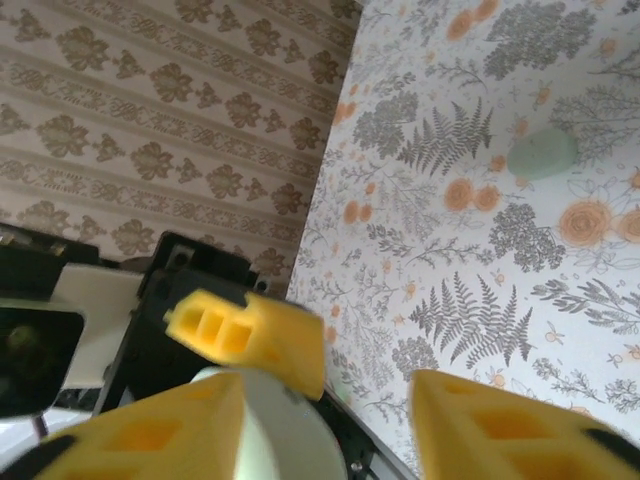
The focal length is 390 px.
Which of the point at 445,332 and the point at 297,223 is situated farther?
the point at 297,223

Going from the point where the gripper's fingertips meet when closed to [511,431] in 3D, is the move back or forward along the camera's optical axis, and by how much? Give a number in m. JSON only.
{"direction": "back", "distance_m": 0.021}

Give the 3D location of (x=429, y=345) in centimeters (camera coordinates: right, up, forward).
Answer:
(12.5, -12.4, 45.9)

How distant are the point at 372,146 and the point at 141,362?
1.754ft

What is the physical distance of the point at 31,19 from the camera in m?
0.58

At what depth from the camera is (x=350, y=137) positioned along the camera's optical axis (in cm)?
69.9

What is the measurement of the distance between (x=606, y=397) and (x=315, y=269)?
1.569 feet

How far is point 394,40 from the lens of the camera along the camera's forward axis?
2.104ft

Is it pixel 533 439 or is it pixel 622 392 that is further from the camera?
pixel 622 392

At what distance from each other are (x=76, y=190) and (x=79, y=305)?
23.06 inches

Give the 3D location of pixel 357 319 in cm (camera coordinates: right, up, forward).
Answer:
(5.1, -11.9, 58.1)

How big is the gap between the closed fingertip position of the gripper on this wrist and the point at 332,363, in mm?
547

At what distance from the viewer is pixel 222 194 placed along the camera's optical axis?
765mm

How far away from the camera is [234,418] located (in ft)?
0.28

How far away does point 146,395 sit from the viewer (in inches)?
6.55

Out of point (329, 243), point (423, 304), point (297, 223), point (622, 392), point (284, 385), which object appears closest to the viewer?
point (284, 385)

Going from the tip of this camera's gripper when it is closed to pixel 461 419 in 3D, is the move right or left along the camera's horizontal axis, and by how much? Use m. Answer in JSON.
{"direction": "right", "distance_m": 0.023}

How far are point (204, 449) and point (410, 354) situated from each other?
17.55 inches

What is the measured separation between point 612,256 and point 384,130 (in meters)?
0.38

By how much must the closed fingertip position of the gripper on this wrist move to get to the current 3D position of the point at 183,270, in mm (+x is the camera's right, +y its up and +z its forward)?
(-56, 23, 60)

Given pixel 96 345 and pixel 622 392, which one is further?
pixel 622 392

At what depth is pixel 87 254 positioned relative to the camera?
17.8 centimetres

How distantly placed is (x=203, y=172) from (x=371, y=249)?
36.6cm

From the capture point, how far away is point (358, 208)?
63.4 centimetres

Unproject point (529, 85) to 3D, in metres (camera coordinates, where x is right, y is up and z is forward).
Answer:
(0.220, 0.164, 0.412)

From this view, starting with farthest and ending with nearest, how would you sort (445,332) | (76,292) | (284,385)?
(445,332), (76,292), (284,385)

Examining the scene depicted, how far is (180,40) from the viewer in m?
0.68
